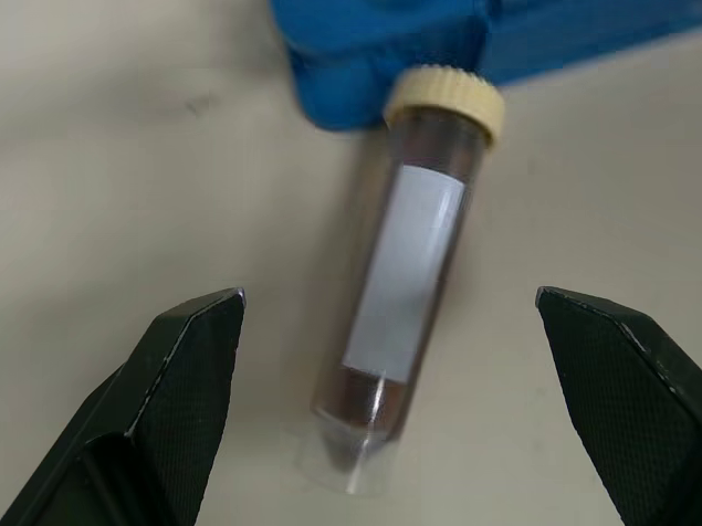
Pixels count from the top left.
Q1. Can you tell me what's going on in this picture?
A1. A capped tube with a blank white label and dark brown contents lies on a pale surface between two black gripper fingers, with a blue object at the top edge.

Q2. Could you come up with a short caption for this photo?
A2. A robot gripper hovers over a labelled tube with a cream cap.

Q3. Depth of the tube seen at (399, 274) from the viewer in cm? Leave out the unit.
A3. 11.8

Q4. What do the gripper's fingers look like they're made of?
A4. They look like black plastic or rubber with a textured inner surface.

